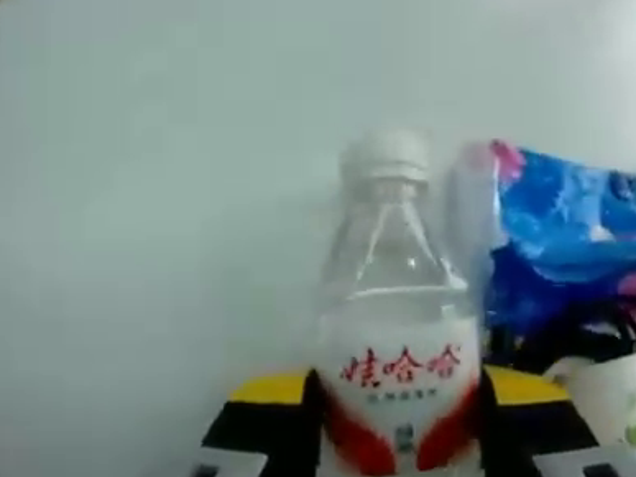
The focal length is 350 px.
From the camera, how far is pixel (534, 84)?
About 168 millimetres from the camera.
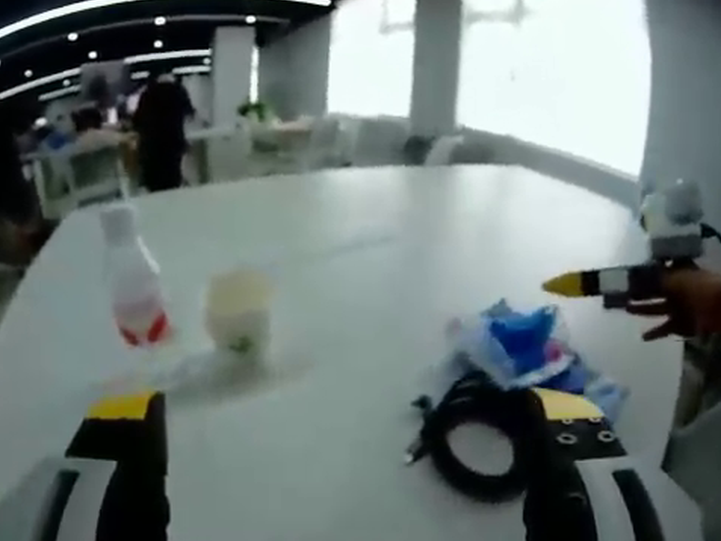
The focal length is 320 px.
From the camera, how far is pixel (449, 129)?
About 2730 millimetres from the camera.
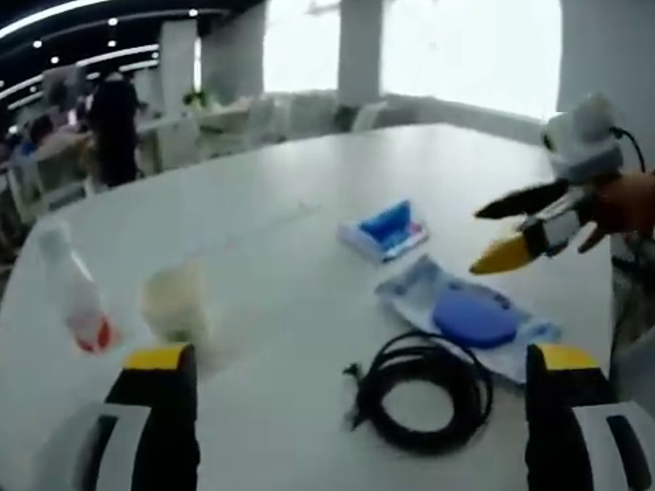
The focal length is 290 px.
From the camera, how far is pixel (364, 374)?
About 259 millimetres from the camera.
